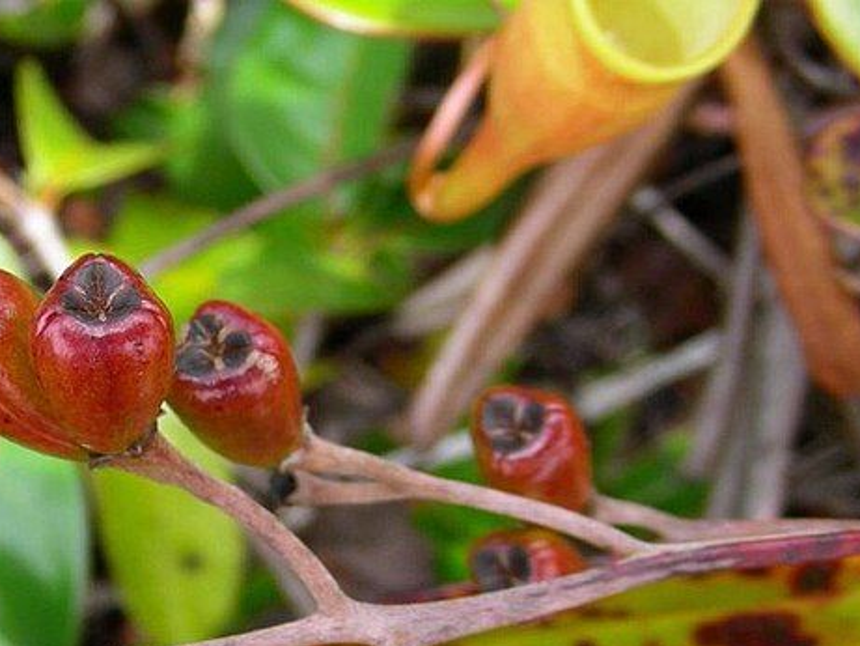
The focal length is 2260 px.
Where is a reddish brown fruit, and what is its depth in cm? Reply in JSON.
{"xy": [103, 353], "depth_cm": 11.8}
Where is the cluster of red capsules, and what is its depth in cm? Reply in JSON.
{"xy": [107, 366], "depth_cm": 11.9}
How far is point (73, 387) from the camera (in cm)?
12.0
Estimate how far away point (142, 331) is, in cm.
11.9
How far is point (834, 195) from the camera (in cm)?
17.0
